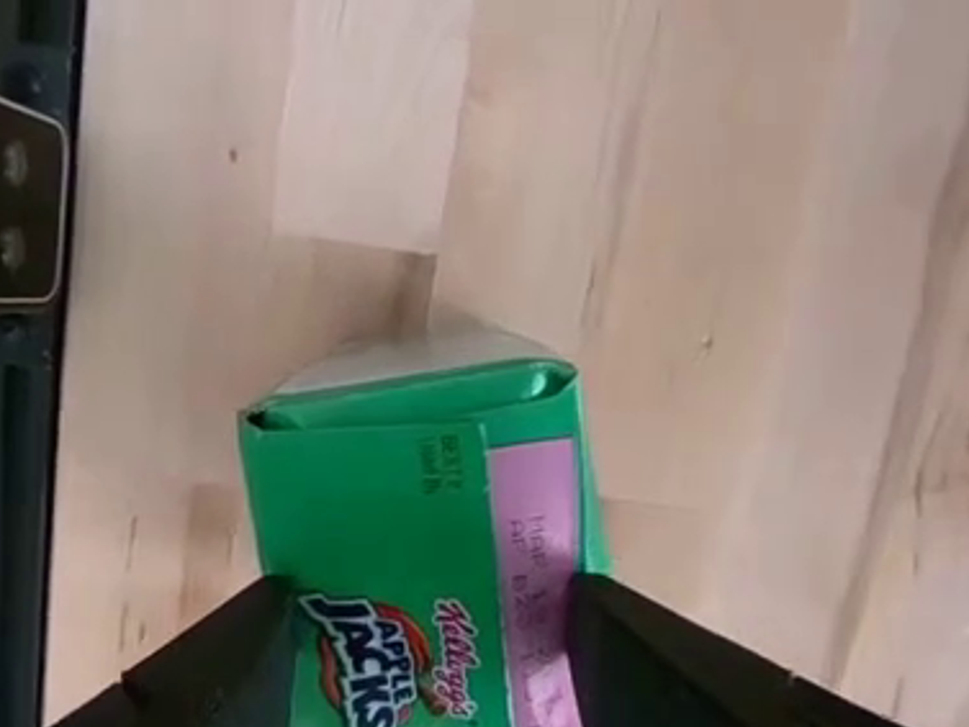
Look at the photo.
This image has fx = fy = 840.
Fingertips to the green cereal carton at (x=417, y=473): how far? Approx. 2.0 cm.
